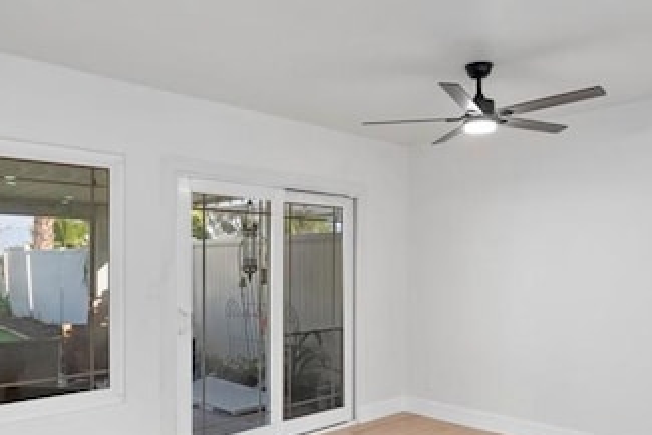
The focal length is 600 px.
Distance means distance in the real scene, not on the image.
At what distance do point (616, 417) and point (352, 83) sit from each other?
10.3 feet

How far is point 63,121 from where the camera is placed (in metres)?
3.75

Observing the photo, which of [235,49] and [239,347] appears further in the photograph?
[239,347]

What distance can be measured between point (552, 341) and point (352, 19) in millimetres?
3130

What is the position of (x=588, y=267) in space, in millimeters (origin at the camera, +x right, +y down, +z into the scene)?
(2046, 399, 4577)

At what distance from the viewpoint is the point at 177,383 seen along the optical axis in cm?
413

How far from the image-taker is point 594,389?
176 inches

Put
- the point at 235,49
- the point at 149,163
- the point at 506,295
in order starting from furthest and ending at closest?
the point at 506,295, the point at 149,163, the point at 235,49

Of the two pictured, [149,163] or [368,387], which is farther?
[368,387]

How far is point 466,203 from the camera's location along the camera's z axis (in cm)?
546

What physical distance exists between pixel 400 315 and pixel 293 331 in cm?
130

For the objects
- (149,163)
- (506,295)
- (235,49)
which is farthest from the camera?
(506,295)

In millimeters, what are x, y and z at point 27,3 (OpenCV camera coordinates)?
(-1377, -979, 2866)

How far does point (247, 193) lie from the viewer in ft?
15.6

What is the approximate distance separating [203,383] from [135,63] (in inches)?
89.7

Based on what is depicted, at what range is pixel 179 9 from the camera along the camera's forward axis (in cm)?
292

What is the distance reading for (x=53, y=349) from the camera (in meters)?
3.70

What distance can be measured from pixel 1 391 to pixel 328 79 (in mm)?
2757

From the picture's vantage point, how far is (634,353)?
4275 millimetres

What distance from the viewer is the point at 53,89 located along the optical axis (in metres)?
3.72

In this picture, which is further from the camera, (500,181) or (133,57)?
(500,181)

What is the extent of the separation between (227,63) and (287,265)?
6.34ft

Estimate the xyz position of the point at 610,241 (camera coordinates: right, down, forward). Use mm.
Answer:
(2162, 192, 4475)
